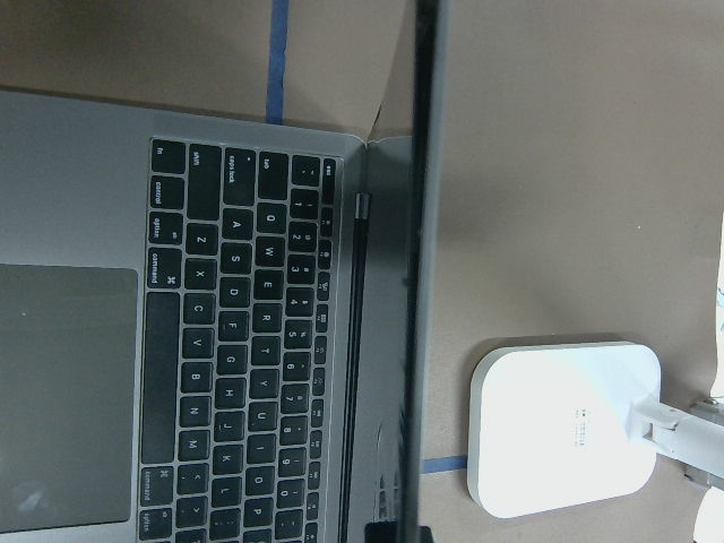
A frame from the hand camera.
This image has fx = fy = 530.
> Is it the keyboard at x=225, y=341 or pixel x=550, y=200 that's farther from the camera?
Pixel x=550, y=200.
> Say the depth of pixel x=523, y=474. A rough figure will do.
Roughly 370 mm.
> Say the depth of pixel x=592, y=102. A rough figure will do.
Roughly 395 mm.
> Estimate depth: pixel x=289, y=403. A rough figure will do.
Roughly 313 mm.
> What distance is pixel x=462, y=27 from the camera at? A rough figure will do.
Roughly 350 mm.
